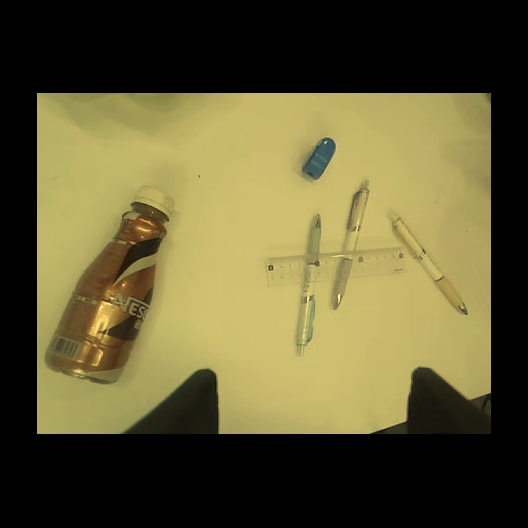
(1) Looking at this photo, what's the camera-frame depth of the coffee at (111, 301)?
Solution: About 32.9 cm
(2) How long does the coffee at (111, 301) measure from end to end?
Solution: About 16.3 cm
